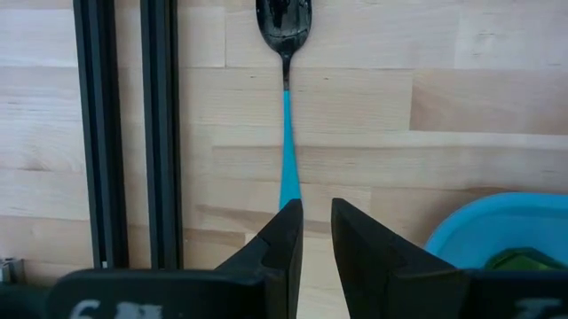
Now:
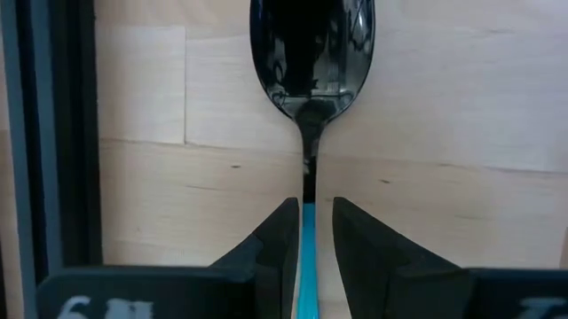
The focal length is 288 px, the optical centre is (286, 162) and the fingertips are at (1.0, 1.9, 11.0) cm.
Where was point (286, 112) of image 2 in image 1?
[273, 47]
